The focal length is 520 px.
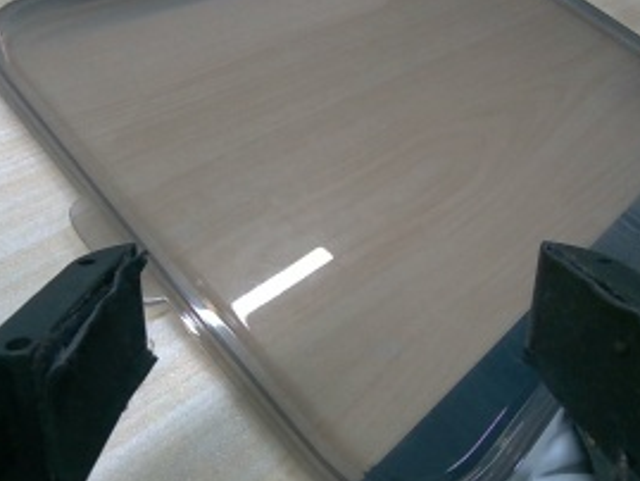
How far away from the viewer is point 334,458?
0.14m

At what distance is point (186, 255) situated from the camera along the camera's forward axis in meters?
0.16

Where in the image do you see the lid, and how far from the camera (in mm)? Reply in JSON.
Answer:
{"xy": [329, 127], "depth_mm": 214}

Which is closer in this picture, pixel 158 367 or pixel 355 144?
pixel 158 367

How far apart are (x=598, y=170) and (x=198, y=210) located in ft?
0.62

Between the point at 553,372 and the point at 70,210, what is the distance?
14.1cm

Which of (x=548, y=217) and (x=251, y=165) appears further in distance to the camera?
(x=548, y=217)

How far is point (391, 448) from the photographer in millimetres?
146

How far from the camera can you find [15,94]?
0.590 feet

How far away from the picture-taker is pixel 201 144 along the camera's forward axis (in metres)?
0.19

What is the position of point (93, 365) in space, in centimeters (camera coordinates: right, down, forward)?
(-3.3, 1.8, 7.5)

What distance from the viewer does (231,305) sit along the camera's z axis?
15.7 centimetres

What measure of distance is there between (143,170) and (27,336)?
121 millimetres

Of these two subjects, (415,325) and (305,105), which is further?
(305,105)

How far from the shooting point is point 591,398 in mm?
82

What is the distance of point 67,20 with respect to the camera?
0.21 meters

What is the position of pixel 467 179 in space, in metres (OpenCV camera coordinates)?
(0.061, -0.025, 0.218)

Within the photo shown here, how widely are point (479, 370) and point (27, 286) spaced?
139 mm
